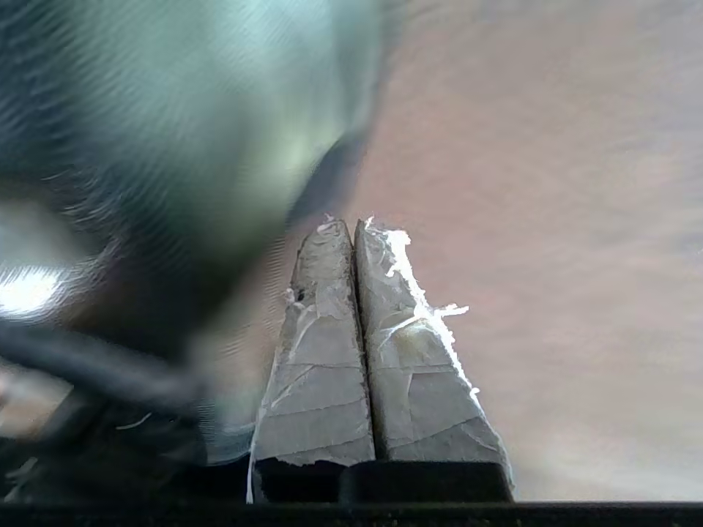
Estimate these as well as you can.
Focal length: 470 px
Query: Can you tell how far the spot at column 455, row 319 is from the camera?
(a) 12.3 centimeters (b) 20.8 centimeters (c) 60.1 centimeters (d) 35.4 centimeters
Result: d
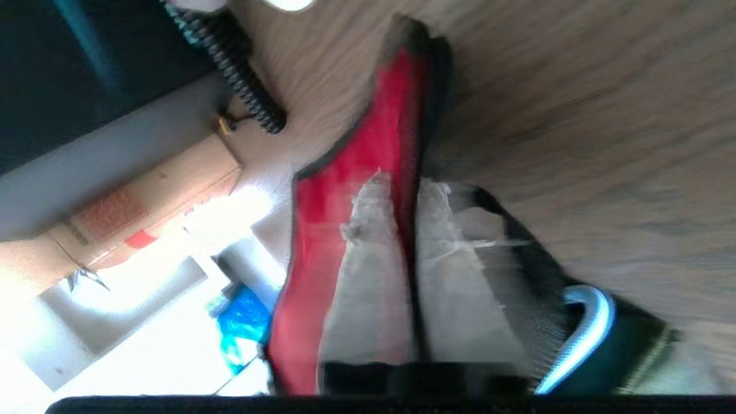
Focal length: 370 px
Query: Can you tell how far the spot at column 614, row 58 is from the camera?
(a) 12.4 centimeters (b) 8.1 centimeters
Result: a
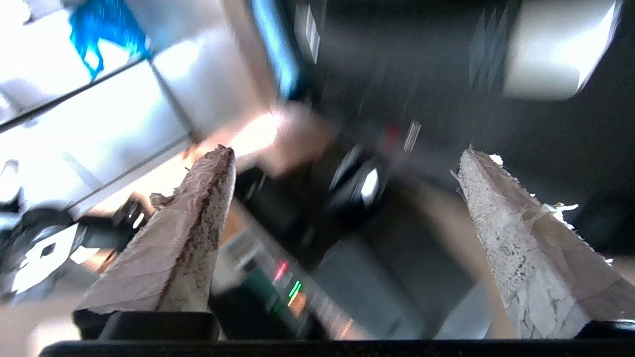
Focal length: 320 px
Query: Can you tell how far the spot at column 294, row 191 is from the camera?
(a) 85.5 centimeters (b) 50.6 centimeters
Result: b
